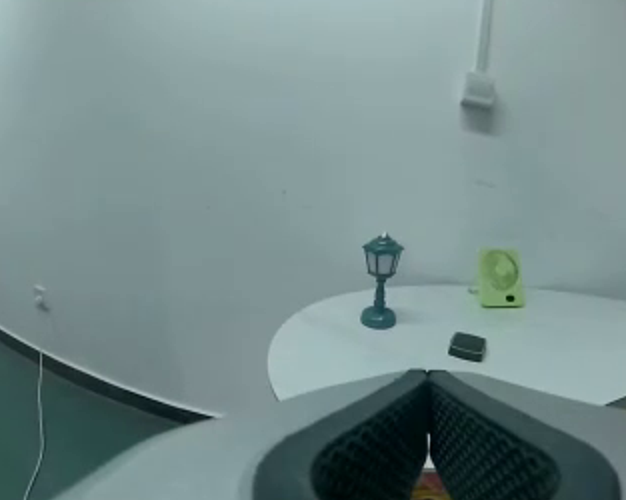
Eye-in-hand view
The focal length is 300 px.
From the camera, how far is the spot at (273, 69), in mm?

It's roughly 835 millimetres from the lens.

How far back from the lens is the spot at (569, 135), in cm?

Roughly 64.5 centimetres.

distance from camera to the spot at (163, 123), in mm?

953 millimetres from the camera.

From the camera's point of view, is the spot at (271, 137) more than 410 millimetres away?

Yes.

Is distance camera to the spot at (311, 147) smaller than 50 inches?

Yes.

